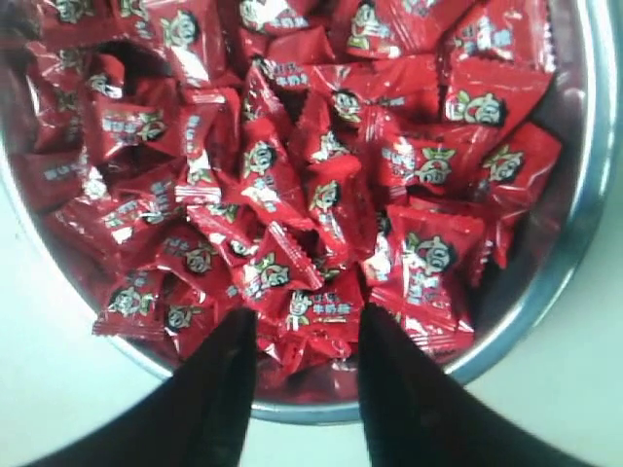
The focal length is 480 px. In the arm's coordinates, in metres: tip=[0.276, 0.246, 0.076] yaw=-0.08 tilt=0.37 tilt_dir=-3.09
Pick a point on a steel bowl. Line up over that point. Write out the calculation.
Steel bowl: at (578, 109)
Going straight down, the gripper lands at: (363, 247)
Gap right in the image: about 0.056 m
Gap up in the image: about 0.053 m
Image right, in the arm's axes = (cos(yaw), sin(yaw)) = (cos(-0.08), sin(-0.08)) = (0.997, -0.080)
Image up, in the arm's axes = (-sin(yaw), cos(yaw)) = (0.080, 0.997)
Move = gap right * image right + gap up * image up = 0.056 * (0.997, -0.080) + 0.053 * (0.080, 0.997) = (0.060, 0.048) m
Goal = tip + move = (0.276, 0.246) + (0.060, 0.048) = (0.336, 0.294) m
Distance to move = sqrt(0.060^2 + 0.048^2) = 0.077 m
Lined up to begin with (within 0.02 m)? 0.077 >= 0.02, so no
